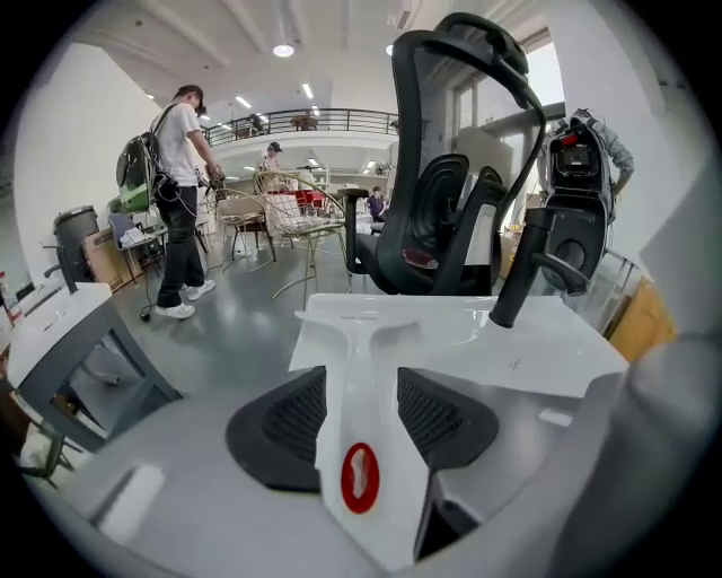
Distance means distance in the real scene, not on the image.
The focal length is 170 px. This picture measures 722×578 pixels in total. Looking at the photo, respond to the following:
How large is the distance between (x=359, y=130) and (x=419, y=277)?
5.953 meters

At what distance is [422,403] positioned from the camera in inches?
2.77

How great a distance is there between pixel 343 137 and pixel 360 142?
539mm

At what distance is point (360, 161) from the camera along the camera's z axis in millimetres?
4734

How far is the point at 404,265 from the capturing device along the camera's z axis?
0.410 metres

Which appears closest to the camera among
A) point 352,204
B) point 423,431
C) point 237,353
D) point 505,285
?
point 423,431

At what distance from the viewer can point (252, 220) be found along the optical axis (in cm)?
136.7

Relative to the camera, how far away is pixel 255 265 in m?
1.577

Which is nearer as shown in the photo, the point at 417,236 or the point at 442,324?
the point at 442,324

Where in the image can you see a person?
[181,213]

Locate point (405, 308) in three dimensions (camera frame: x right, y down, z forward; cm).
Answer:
(6.6, 3.2, 24.5)

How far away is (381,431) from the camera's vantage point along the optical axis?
0.109 meters

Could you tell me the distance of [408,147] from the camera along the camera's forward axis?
0.295 meters

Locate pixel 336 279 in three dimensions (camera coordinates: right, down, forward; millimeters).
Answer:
(-198, -64, 1400)

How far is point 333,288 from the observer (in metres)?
1.277

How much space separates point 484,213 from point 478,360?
1.145 ft

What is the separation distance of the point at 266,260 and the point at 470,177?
74.05 inches

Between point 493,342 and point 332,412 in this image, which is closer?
point 332,412
